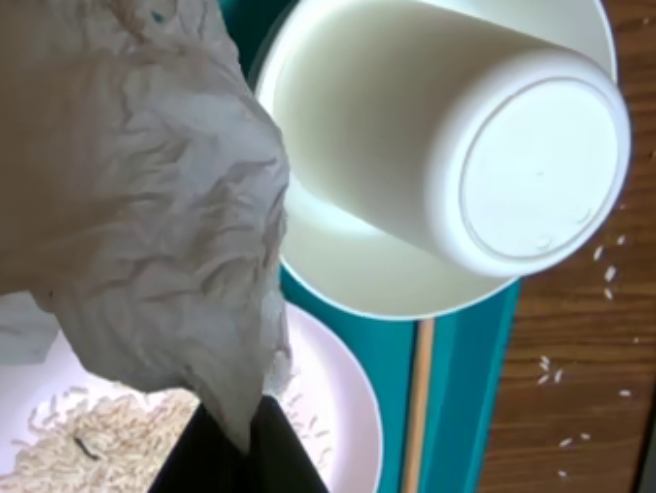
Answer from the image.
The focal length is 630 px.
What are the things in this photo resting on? They are on a teal tray or mat, with a brown wood-grain surface beside it.
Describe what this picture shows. A gripper holds a crumpled pale paper or plastic piece above a dish of rice grains, next to a white cup lying on its side in a white bowl, with a teal tray and a brown wooden surface below.
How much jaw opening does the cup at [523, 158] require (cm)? 5.7 cm
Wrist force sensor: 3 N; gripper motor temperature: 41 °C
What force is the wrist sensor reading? The wrist force sensor reads 3 N.
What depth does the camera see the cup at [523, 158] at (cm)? 14.4 cm
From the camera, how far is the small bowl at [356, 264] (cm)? 19.0 cm
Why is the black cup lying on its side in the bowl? The cup lying in the bowl is white, not black, and the photo doesn't show why it is on its side.
